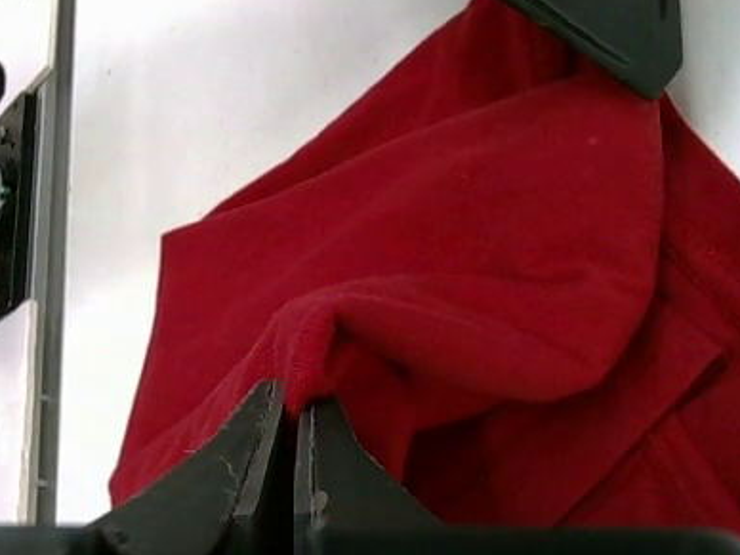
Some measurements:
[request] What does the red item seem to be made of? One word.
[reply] Fabric
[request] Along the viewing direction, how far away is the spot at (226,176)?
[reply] 37.9 centimeters.
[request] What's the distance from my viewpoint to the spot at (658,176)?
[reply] 21.6 centimeters.
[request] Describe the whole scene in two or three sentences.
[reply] A piece of deep red cloth lies rumpled on a white surface, with part of it bunched up at the dark gripper jaws at the bottom of the view. Another dark, angular object touches the cloth at the top right. Along the left edge there is a grey strip, with a black piece of hardware beyond it.
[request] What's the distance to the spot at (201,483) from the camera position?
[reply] 9.1 centimeters.
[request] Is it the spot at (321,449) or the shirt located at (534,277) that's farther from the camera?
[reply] The shirt located at (534,277).
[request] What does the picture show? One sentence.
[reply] A gripper's dark jaws pinch a fold of red cloth spread over a white surface.
